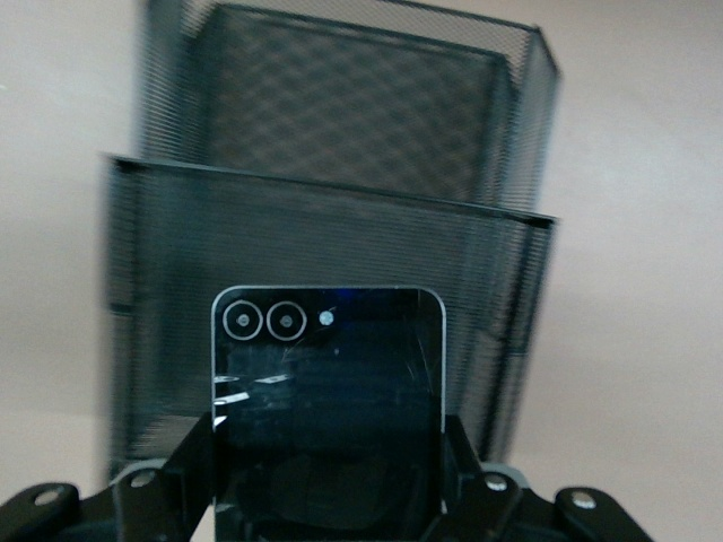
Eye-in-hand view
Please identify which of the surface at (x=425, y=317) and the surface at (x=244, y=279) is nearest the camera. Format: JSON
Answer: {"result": "surface at (x=425, y=317)"}
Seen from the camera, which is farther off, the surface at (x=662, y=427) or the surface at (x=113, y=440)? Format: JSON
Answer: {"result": "surface at (x=662, y=427)"}
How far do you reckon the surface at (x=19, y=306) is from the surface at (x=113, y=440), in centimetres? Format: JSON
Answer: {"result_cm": 20.8}
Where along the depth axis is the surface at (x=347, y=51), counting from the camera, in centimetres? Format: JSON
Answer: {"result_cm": 36.2}
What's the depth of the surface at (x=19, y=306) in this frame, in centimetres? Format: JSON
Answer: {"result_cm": 38.3}
